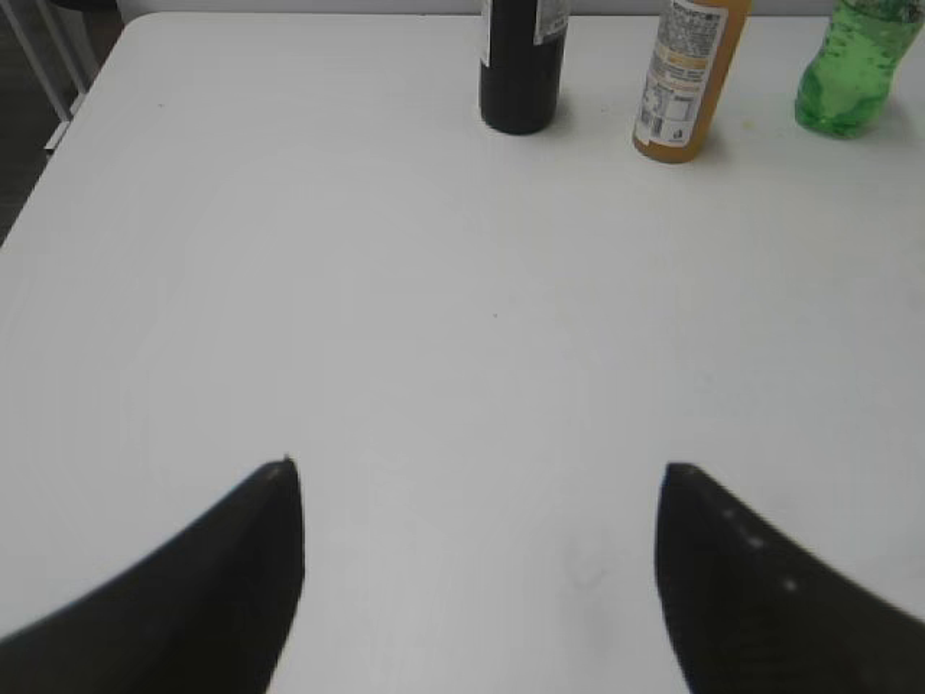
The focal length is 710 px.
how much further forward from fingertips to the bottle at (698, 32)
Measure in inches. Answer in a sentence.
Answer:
The approach depth from the fingertips to the bottle at (698, 32) is about 15.2 in.
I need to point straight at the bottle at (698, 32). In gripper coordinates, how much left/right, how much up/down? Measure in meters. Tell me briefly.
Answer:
Move the gripper 0.141 m right and 0.088 m up.
